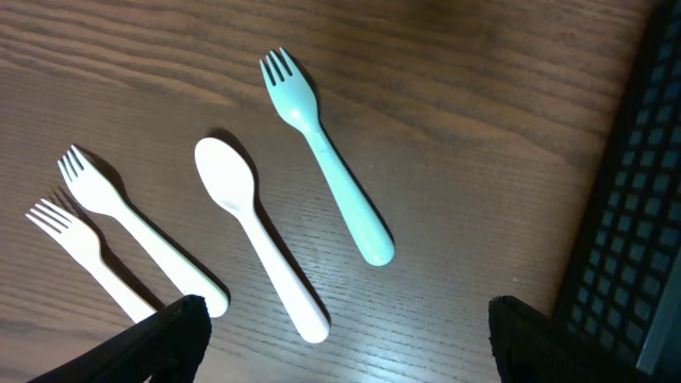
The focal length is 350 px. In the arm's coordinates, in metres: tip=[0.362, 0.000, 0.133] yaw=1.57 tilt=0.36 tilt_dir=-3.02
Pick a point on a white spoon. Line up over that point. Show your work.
White spoon: pixel (223, 168)
Spot straight below the gripper: (352, 223)
Offset right in the picture: about -0.086 m
Offset up in the picture: about 0.036 m
Picture right, in the arm's axes = (cos(yaw), sin(yaw)) = (cos(1.57), sin(1.57)) = (0.001, 1.000)
Picture up, in the arm's axes = (-sin(yaw), cos(yaw)) = (-1.000, 0.001)
Move = offset right * picture right + offset up * picture up = -0.086 * (0.001, 1.000) + 0.036 * (-1.000, 0.001) = (-0.036, -0.086) m
Goal = tip + move = (0.362, 0.000) + (-0.036, -0.086) = (0.326, -0.086) m
Distance to move = sqrt((-0.036)^2 + (-0.086)^2) = 0.093 m
Lined up before moving (within 0.02 m)? 0.093 >= 0.02, so no
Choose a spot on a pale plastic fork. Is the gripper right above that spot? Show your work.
Pale plastic fork: pixel (289, 89)
Spot straight below the gripper: (352, 223)
Offset right in the picture: about -0.041 m
Offset up in the picture: about 0.087 m
Picture right, in the arm's axes = (cos(yaw), sin(yaw)) = (cos(1.57), sin(1.57)) = (0.001, 1.000)
Picture up, in the arm's axes = (-sin(yaw), cos(yaw)) = (-1.000, 0.001)
Move = offset right * picture right + offset up * picture up = -0.041 * (0.001, 1.000) + 0.087 * (-1.000, 0.001) = (-0.087, -0.041) m
Goal = tip + move = (0.362, 0.000) + (-0.087, -0.041) = (0.275, -0.041) m
Distance to move = sqrt((-0.087)^2 + (-0.041)^2) = 0.096 m
Lined up (within 0.02 m)? 0.096 >= 0.02, so no
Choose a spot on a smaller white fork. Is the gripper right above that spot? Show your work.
Smaller white fork: pixel (65, 228)
Spot straight below the gripper: (352, 223)
Offset right in the picture: about -0.208 m
Offset up in the picture: about -0.008 m
Picture right, in the arm's axes = (cos(yaw), sin(yaw)) = (cos(1.57), sin(1.57)) = (0.001, 1.000)
Picture up, in the arm's axes = (-sin(yaw), cos(yaw)) = (-1.000, 0.001)
Move = offset right * picture right + offset up * picture up = -0.208 * (0.001, 1.000) + (-0.008) * (-1.000, 0.001) = (0.008, -0.208) m
Goal = tip + move = (0.362, 0.000) + (0.008, -0.208) = (0.370, -0.208) m
Distance to move = sqrt(0.008^2 + (-0.208)^2) = 0.208 m
Lined up (within 0.02 m)? 0.208 >= 0.02, so no
